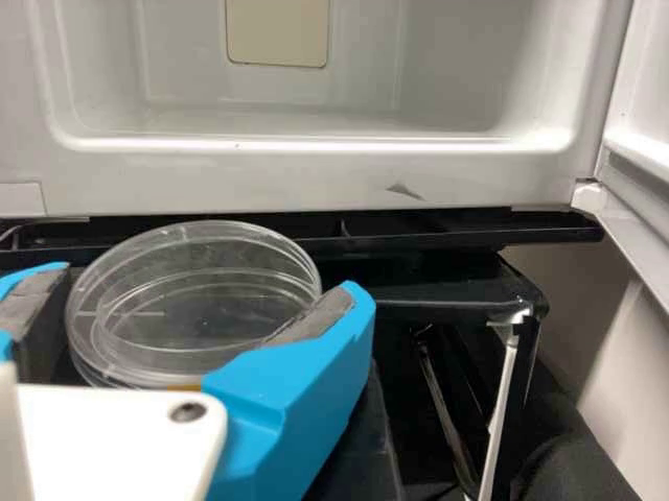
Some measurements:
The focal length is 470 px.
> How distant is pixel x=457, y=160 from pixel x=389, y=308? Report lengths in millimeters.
about 90 millimeters
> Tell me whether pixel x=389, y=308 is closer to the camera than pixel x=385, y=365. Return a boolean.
true
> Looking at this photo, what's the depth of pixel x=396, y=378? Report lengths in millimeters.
about 435 millimeters
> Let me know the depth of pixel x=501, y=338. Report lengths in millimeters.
about 268 millimeters
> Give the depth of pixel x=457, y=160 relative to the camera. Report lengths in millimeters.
about 260 millimeters
